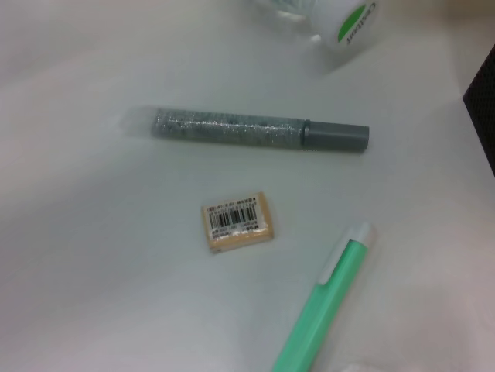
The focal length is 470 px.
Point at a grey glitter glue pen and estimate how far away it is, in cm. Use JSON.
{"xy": [259, 130], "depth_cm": 23.8}
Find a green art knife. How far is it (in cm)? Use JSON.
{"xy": [325, 306], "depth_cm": 20.3}
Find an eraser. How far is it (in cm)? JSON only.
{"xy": [237, 222], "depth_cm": 22.0}
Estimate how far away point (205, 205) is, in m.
0.237
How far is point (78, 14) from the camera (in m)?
0.288
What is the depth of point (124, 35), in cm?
28.0
